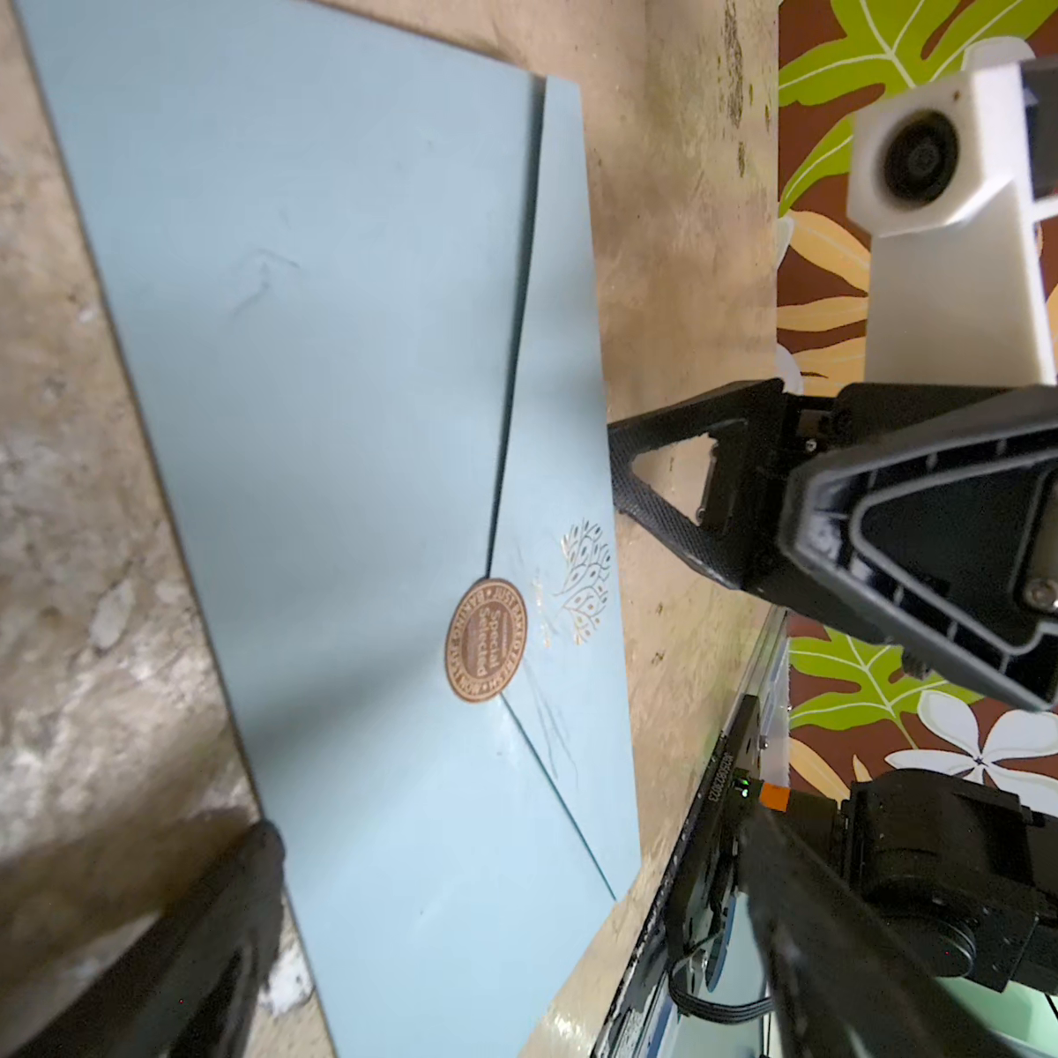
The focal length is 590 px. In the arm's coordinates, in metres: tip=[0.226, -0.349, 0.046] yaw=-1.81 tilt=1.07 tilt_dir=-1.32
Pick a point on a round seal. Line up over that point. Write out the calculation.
Round seal: at (488, 626)
Spot straight below the gripper: (360, 795)
Offset right in the image ≈ 0.042 m
Offset up in the image ≈ 0.024 m
Image right, in the arm's axes = (cos(yaw), sin(yaw)) = (cos(-1.81), sin(-1.81)) = (-0.237, -0.972)
Image up, in the arm's axes = (-sin(yaw), cos(yaw)) = (0.972, -0.237)
Move = offset right · image right + offset up · image up = 0.042 · (-0.237, -0.972) + 0.024 · (0.972, -0.237) = (0.013, -0.047) m
New position = tip + move = (0.226, -0.349) + (0.013, -0.047) = (0.239, -0.396) m
Distance to move = √(0.013² + (-0.047)²) = 0.049 m
Lined up before the move (within 0.02 m)? 0.049 ≥ 0.02, so no
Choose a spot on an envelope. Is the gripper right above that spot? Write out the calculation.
Envelope: at (330, 178)
Spot straight below the gripper: (360, 795)
Offset right in the image ≈ -0.009 m
Offset up in the image ≈ 0.105 m
Image right, in the arm's axes = (cos(yaw), sin(yaw)) = (cos(-1.81), sin(-1.81)) = (-0.237, -0.972)
Image up, in the arm's axes = (-sin(yaw), cos(yaw)) = (0.972, -0.237)
Move = offset right · image right + offset up · image up = -0.009 · (-0.237, -0.972) + 0.105 · (0.972, -0.237) = (0.104, -0.016) m
New position = tip + move = (0.226, -0.349) + (0.104, -0.016) = (0.330, -0.365) m
Distance to move = √(0.104² + (-0.016)²) = 0.105 m
Lined up (within 0.02 m)? 0.105 ≥ 0.02, so no
